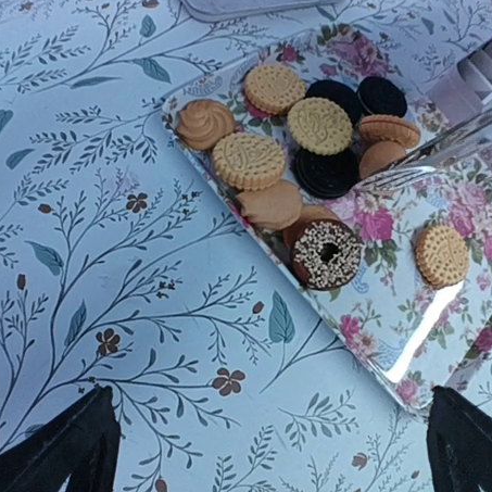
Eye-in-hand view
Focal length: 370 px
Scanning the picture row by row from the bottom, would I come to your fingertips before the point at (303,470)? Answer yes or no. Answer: no
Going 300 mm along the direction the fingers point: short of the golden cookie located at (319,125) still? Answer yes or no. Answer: no
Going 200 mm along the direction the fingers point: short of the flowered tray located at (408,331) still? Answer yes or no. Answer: no
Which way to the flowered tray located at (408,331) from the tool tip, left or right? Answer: right
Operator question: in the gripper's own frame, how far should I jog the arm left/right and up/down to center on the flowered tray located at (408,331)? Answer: 96 mm to the right, 84 mm down
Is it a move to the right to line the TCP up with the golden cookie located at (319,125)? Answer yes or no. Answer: yes
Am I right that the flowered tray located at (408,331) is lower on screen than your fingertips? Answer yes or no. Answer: no
